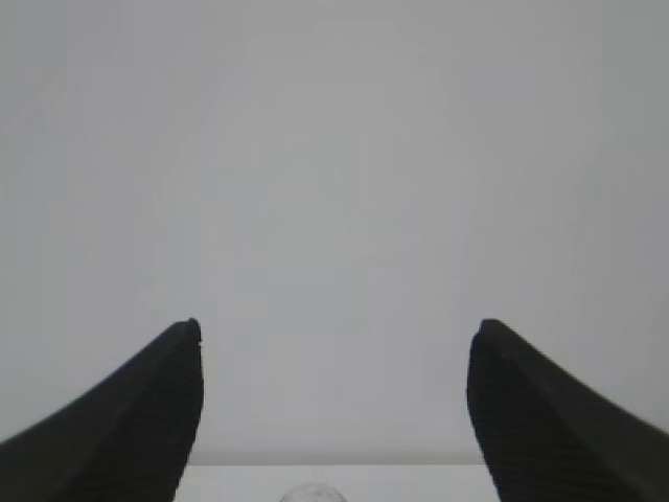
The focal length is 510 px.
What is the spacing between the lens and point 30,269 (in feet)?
1.458

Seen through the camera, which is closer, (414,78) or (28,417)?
(414,78)

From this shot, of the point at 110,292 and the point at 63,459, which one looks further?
the point at 110,292

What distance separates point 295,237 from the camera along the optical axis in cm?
43.5

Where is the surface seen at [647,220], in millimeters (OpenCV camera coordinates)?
(259, -10, 431)

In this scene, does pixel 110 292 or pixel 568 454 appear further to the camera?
pixel 110 292

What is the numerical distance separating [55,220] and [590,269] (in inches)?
17.85

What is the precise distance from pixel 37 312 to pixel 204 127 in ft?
0.752

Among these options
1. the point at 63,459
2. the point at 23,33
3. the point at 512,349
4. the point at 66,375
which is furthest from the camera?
the point at 66,375

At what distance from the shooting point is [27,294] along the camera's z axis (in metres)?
0.453

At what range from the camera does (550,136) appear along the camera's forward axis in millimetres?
414

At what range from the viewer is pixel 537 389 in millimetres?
84

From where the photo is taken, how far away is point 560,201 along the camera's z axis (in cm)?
42.9

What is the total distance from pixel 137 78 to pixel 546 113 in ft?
1.047

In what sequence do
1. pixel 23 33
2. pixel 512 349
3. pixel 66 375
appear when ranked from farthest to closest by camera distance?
pixel 66 375, pixel 23 33, pixel 512 349

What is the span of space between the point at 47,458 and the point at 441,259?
1.301 feet

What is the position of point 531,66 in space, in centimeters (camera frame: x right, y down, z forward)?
(15.0, -12.7, 39.7)

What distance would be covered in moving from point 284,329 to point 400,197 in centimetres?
16.0

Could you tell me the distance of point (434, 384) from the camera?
1.592 ft

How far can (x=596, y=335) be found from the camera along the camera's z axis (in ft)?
1.528

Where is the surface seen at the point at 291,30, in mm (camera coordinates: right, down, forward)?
(-34, -151, 388)

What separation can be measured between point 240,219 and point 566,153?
0.271 metres

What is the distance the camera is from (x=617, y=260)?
0.442 m
